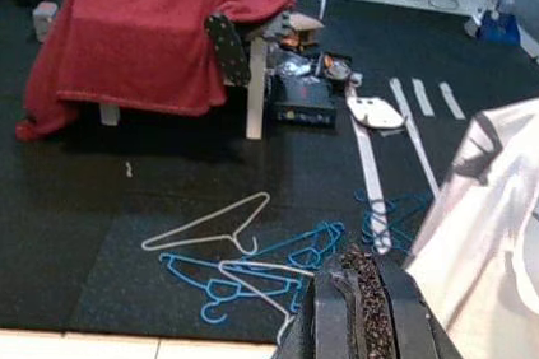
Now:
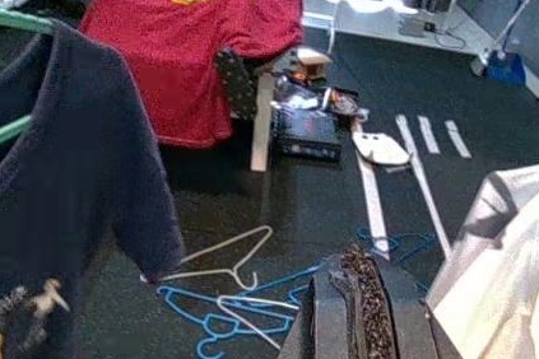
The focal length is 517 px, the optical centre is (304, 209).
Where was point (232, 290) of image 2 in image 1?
[233, 255]
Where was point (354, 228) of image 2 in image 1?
[351, 192]
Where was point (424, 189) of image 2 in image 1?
[420, 151]
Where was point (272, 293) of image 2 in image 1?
[272, 257]
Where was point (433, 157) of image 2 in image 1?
[428, 119]
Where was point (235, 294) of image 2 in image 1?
[236, 259]
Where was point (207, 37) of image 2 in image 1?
[196, 3]
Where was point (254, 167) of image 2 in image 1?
[249, 134]
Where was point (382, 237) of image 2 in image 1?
[379, 199]
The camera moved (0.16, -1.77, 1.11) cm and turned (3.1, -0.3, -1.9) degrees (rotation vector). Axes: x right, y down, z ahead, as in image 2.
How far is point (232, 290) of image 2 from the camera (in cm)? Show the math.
Match in image 1: (233, 255)
Lens distortion: small
Corrected for the turn = (233, 255) rotated by (-3.1, 0.3, 1.9) degrees = (233, 281)
Shift in y = 281 - 290 = -9 px, too small to triangulate
Estimated depth ≈ 111.9 cm
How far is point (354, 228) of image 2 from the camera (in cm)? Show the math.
Match in image 1: (351, 192)
Lens distortion: small
Corrected for the turn = (351, 192) rotated by (-3.1, 0.3, 1.9) degrees = (354, 222)
Shift in y = 222 - 228 = -6 px, too small to triangulate
Estimated depth ≈ 135.9 cm
